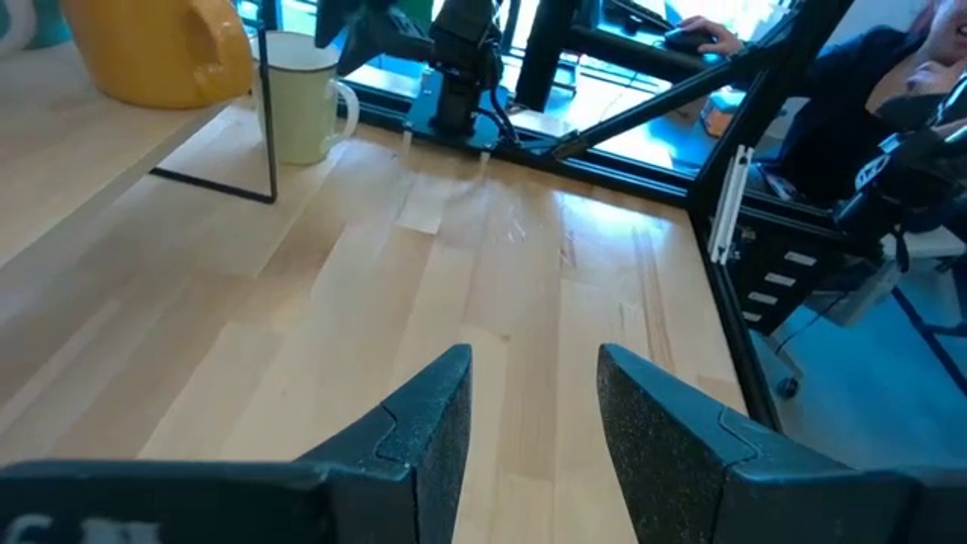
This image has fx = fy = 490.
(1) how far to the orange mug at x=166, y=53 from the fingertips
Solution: 346 millimeters
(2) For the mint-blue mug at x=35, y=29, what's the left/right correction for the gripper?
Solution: left by 301 millimeters
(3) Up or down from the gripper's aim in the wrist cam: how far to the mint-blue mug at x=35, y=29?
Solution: up by 98 millimeters
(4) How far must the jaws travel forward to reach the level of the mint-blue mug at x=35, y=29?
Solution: 249 millimeters
